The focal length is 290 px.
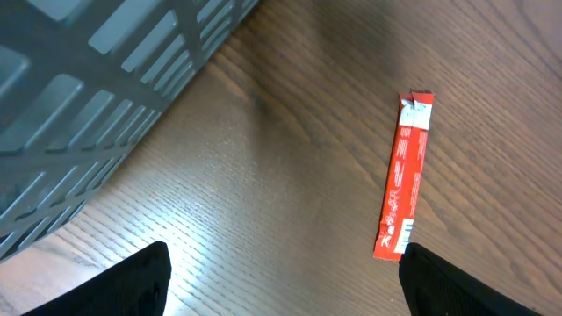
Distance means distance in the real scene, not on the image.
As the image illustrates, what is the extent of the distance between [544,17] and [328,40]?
9.08 inches

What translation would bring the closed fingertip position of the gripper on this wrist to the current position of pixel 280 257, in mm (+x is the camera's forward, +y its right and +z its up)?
(157, -1, -55)

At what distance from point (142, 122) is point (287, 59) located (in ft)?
0.437

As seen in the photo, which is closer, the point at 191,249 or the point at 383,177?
the point at 191,249

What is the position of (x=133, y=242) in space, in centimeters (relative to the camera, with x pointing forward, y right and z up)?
(23.6, -12.4, -7.0)

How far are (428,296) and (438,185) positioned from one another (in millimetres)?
223

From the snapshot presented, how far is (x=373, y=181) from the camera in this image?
0.865ft

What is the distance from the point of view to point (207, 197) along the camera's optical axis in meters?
0.244

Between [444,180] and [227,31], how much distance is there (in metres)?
0.240

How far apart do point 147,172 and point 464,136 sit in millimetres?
295

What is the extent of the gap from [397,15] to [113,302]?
0.300m

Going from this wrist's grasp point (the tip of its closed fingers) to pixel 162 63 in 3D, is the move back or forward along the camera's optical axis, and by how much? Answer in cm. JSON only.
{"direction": "forward", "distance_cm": 4.4}

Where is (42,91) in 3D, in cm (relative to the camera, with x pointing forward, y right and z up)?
(7.3, -6.2, 1.7)

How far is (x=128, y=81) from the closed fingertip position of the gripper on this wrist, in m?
0.093

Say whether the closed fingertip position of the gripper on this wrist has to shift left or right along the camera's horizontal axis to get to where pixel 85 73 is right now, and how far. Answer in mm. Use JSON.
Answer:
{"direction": "left", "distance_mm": 58}

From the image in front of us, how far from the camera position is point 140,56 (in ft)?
0.364

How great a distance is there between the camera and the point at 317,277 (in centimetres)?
25.7

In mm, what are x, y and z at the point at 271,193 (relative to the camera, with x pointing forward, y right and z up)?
(251, -10, -31)

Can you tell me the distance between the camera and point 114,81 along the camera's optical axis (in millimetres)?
106

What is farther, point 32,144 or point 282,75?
point 282,75

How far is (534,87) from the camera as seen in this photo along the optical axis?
287mm

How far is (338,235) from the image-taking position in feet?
0.851

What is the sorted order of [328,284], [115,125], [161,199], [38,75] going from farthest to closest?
1. [328,284]
2. [161,199]
3. [115,125]
4. [38,75]

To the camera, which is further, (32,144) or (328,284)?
(328,284)

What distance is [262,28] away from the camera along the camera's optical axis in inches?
9.82

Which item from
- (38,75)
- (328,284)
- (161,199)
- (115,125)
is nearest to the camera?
(38,75)

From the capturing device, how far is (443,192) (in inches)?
10.77
